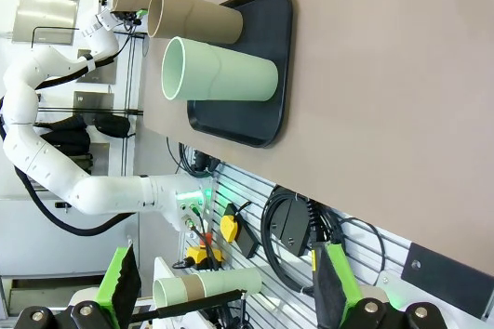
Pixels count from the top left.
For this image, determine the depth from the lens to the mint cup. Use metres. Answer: Maybe 0.439 m.
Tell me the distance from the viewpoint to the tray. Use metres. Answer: That's 0.588 m.
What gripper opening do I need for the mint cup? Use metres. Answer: Something like 0.075 m.
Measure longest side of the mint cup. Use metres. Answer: My estimate is 0.176 m.
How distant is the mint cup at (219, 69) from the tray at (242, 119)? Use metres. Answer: Just about 0.163 m.
